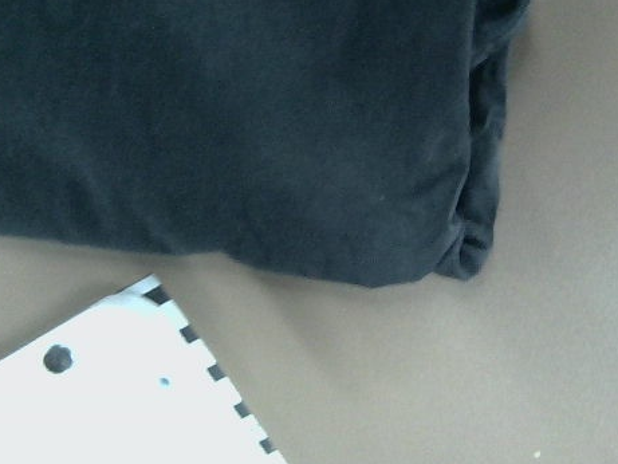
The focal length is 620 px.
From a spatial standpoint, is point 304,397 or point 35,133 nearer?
point 35,133

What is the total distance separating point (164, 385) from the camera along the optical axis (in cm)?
26.1

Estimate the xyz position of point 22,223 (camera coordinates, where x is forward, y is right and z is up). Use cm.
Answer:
(24.5, -11.2, 0.3)

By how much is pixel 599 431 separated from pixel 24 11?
0.884 ft

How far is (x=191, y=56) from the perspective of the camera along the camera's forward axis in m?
0.22

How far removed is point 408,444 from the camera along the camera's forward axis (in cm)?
25.8

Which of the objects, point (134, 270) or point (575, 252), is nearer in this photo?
point (575, 252)

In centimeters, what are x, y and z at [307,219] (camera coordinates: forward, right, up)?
(22.9, 0.0, 0.5)

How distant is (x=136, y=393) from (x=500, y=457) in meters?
0.15

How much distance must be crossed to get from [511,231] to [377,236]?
0.05 metres

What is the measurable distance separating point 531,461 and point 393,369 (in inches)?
2.75

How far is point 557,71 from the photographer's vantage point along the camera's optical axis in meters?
0.21

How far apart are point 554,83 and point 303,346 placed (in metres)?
0.14

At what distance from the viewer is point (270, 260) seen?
242mm

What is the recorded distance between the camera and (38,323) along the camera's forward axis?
0.27 meters

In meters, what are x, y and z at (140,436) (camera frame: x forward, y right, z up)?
(0.267, -0.073, -0.088)

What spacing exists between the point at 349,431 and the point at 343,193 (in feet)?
0.34

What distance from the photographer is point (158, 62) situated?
224 millimetres

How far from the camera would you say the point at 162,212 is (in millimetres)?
235

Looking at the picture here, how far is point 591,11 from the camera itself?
0.20 meters

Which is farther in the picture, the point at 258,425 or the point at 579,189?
the point at 258,425
